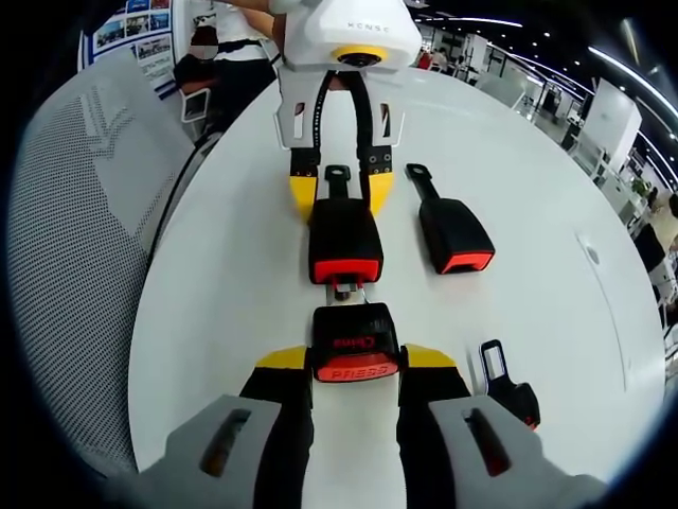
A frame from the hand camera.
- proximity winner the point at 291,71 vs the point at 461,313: the point at 291,71
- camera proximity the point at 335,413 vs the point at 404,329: the point at 335,413
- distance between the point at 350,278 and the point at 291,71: 14.8 centimeters
